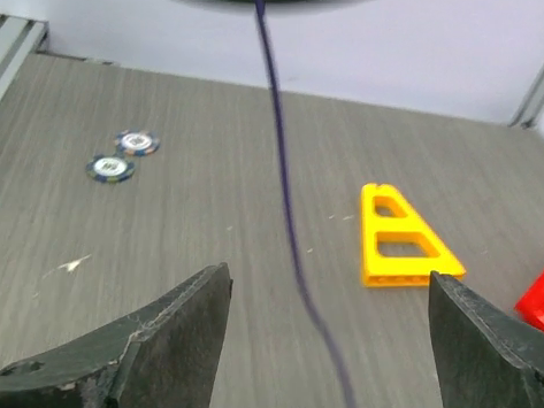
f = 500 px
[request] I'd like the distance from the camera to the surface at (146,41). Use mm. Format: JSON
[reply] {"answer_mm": 692}
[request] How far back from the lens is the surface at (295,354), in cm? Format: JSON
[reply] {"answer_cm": 35.6}
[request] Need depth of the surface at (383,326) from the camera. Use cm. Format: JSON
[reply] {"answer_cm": 38.8}
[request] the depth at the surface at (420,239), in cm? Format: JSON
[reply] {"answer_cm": 46.6}
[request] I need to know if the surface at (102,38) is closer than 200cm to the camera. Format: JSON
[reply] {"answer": true}
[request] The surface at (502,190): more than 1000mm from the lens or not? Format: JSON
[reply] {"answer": false}
